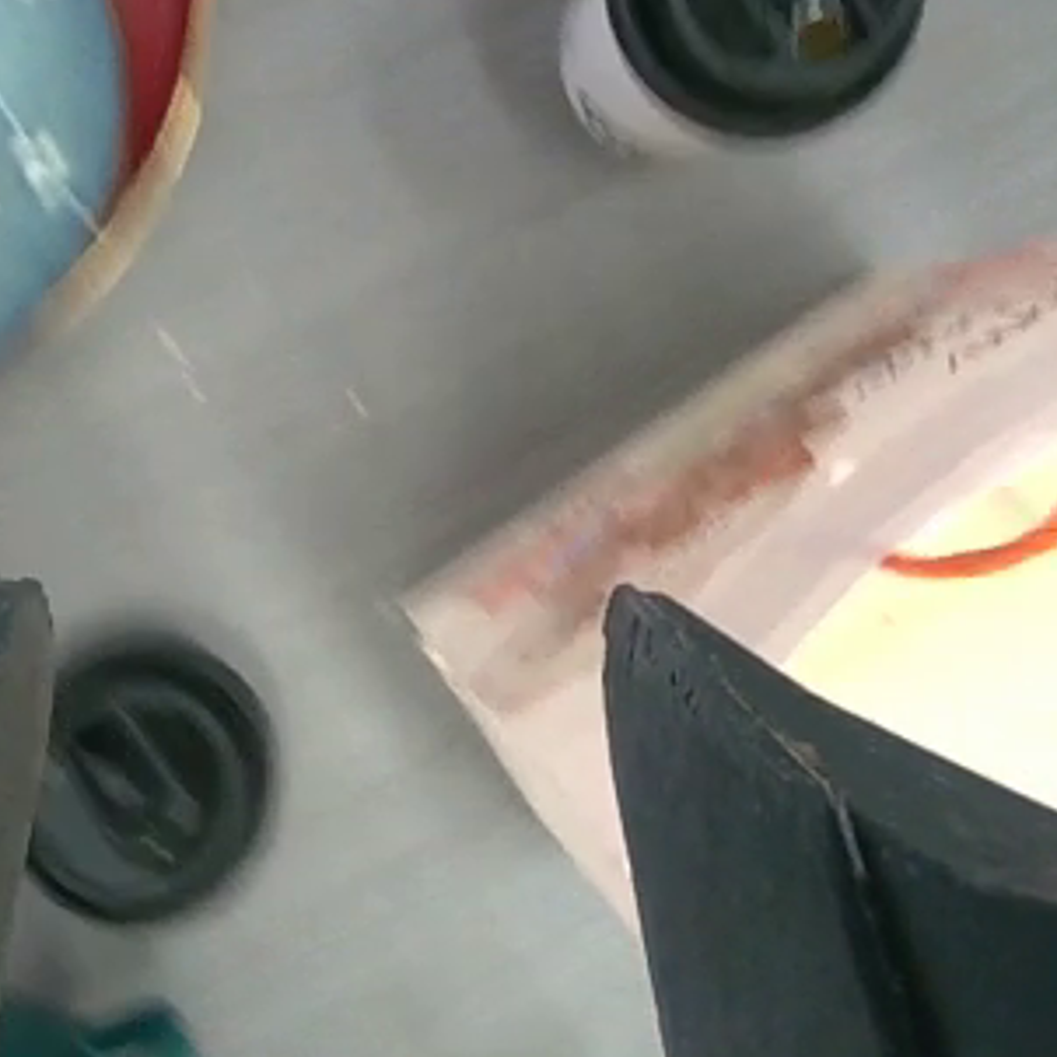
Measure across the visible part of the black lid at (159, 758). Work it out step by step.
Actual span: about 8.8 cm
Edges: (132, 921), (180, 642)
Span in the image = sqrt((180 - 132)^2 + (921 - 642)^2) = 283 px
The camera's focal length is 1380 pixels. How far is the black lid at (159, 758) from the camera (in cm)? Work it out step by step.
Depth = focal length * actual span / span in the image = 1380 * 8.8 / 283 = 42.9 cm
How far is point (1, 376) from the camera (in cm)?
46.0
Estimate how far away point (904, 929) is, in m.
0.071
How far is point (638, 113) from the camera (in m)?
0.406
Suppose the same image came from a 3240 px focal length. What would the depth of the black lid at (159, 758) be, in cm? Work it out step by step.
Depth = focal length * actual span / span in the image = 3240 * 8.8 / 283 = 100.7 cm
